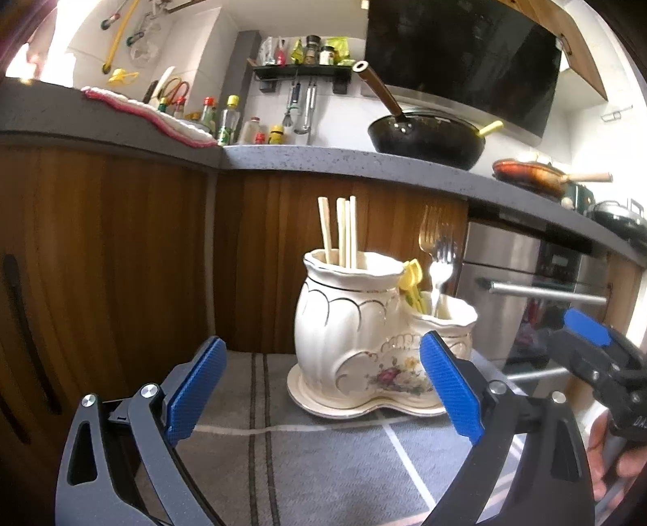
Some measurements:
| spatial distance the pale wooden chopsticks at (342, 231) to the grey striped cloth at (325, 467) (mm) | 218 |
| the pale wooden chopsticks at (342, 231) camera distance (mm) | 245 |
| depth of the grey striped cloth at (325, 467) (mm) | 153 |
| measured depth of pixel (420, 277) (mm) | 240 |
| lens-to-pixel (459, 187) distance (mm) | 361 |
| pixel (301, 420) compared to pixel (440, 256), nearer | pixel (301, 420) |
